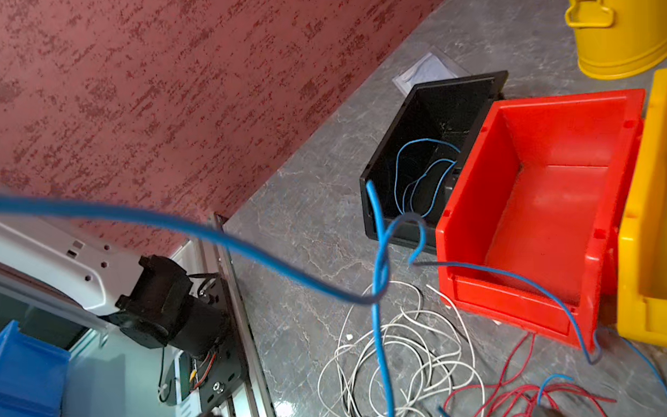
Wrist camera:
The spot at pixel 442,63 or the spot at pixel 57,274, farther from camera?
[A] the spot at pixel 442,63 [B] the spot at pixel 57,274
[A] the spot at pixel 442,63
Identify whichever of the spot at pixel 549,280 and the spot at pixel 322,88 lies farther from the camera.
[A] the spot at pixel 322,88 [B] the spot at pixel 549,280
[A] the spot at pixel 322,88
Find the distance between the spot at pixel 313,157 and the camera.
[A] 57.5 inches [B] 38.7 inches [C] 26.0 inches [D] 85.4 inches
[C] 26.0 inches
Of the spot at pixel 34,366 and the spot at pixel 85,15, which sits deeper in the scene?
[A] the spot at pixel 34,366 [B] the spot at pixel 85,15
[A] the spot at pixel 34,366
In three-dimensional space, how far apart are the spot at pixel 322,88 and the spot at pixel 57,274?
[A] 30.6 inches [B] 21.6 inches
[B] 21.6 inches
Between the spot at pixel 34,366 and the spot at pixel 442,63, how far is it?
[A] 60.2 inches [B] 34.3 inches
[B] 34.3 inches
